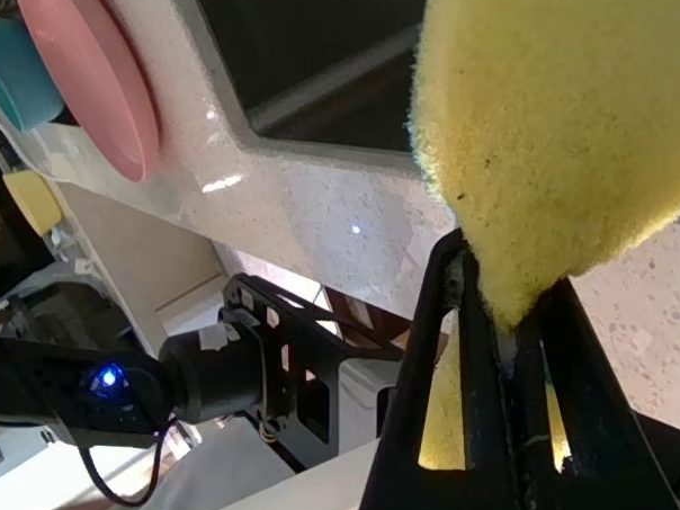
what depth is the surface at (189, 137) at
610 millimeters
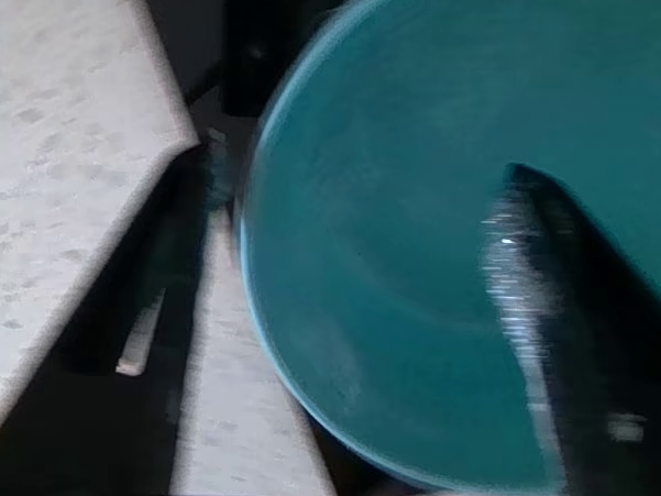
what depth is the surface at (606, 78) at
173 millimeters
